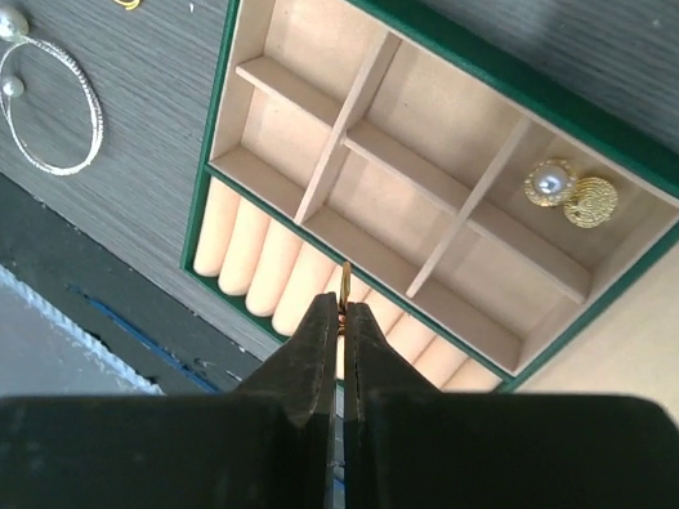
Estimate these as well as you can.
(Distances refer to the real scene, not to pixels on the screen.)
The segment joining the spot at x=215, y=179 and the spot at x=38, y=174 has a length of 7 inches.
Weighing the spot at x=548, y=458 against the spot at x=18, y=71 for camera distance, the nearer is the spot at x=548, y=458.
Straight-line distance, the spot at x=548, y=458 to the spot at x=353, y=206: 7 inches.
Of the spot at x=38, y=174 and the spot at x=353, y=206, the one in front from the camera's view is the spot at x=353, y=206.
The distance from the camera to the spot at x=215, y=179 is 8 inches.
In the depth comparison of the spot at x=458, y=306 and the spot at x=48, y=491, the closer one is the spot at x=48, y=491.
